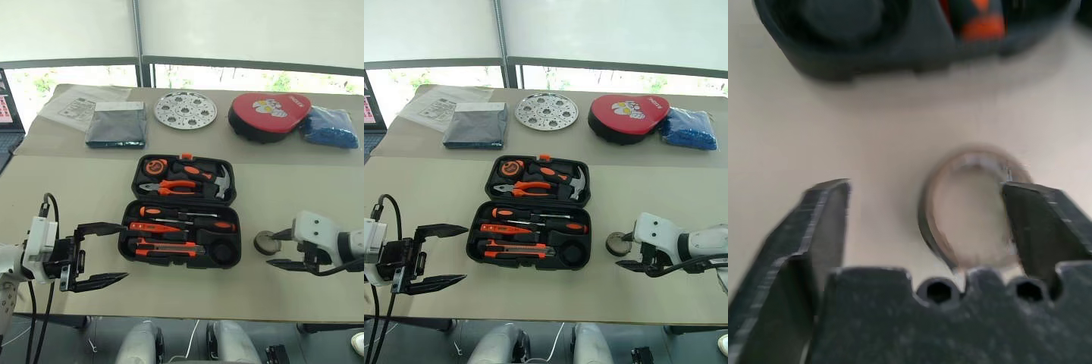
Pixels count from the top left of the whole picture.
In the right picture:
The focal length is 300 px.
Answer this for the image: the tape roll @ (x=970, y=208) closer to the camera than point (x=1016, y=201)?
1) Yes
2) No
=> 2
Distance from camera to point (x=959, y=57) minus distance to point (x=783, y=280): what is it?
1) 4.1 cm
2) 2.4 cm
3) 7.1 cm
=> 3
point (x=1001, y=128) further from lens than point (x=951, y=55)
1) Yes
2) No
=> 1
